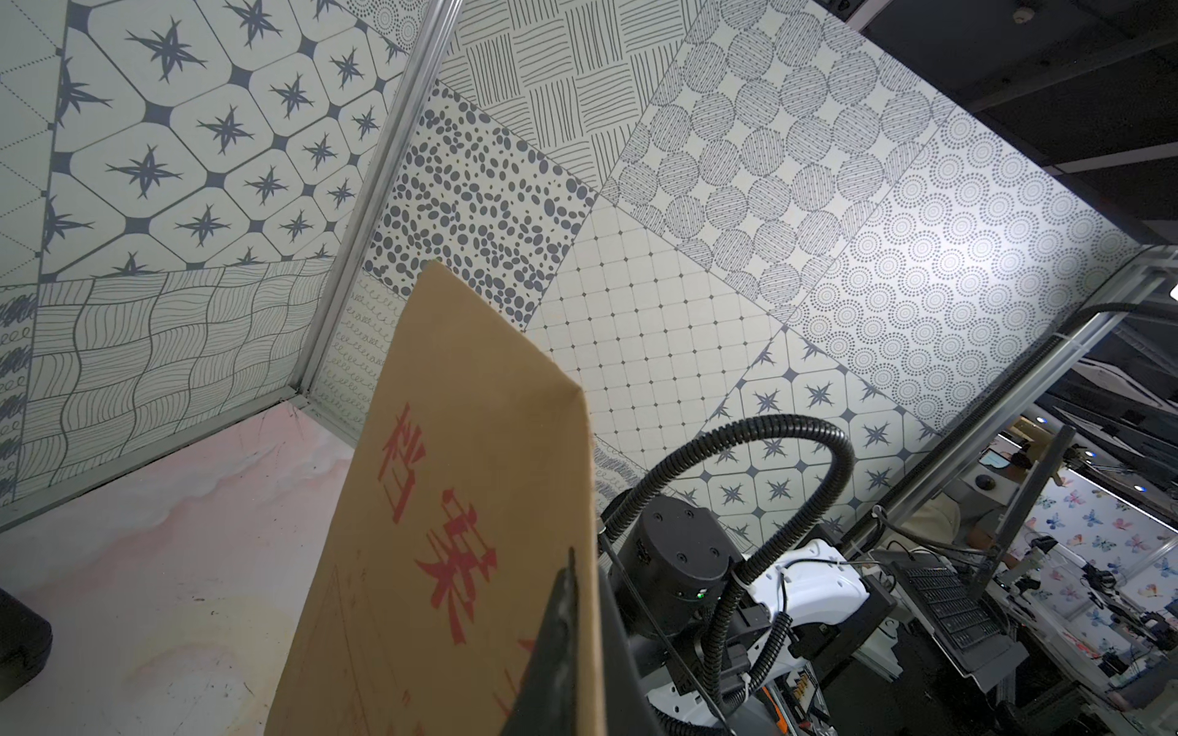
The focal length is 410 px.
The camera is 60 cm above the table.
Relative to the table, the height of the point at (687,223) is 64 cm.
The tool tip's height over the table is 53 cm.
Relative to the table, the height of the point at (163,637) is 0 cm.
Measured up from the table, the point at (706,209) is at 67 cm.
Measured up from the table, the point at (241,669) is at 0 cm.
